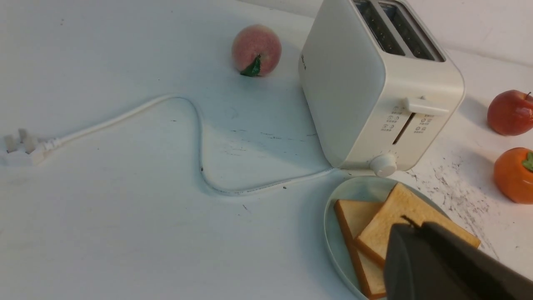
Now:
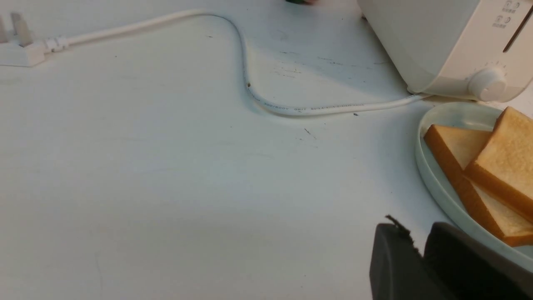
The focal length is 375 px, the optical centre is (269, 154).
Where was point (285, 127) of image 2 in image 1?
[228, 205]
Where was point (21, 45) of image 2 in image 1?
[26, 152]
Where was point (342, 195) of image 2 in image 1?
[264, 262]
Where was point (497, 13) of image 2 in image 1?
[383, 123]
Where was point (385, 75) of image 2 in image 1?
[314, 147]
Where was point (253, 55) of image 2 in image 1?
[208, 136]
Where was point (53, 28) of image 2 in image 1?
[49, 127]
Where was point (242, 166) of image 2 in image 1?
[192, 243]
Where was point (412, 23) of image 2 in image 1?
[332, 111]
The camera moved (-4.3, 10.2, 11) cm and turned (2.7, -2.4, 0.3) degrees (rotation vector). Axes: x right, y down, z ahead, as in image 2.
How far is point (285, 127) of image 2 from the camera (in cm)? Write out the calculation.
Match in image 1: (228, 205)
Lens distortion: small
With the camera's turn undone = (228, 205) rotated by (-2.7, 2.4, -0.3) degrees = (244, 223)
Shift in y = 223 - 127 = 96 px
Pixels from centre = 223 - 154 = 69 px
Depth = (focal length * move down - pixels from centre * move ahead) / shift = (375 * 10.2 - 69 * 11) / 96 = (3825 - 759) / 96 = 3066 / 96 = 31.9 cm
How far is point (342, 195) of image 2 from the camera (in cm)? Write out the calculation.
Match in image 1: (264, 262)
Lens distortion: small
With the camera's turn undone = (264, 262) rotated by (-2.7, 2.4, -0.3) degrees = (280, 281)
Shift in y = 281 - 195 = 86 px
Pixels from centre = 281 - 154 = 127 px
Depth = (focal length * move down - pixels from centre * move ahead) / shift = (375 * 10.2 - 127 * 11) / 86 = (3825 - 1397) / 86 = 2428 / 86 = 28.2 cm
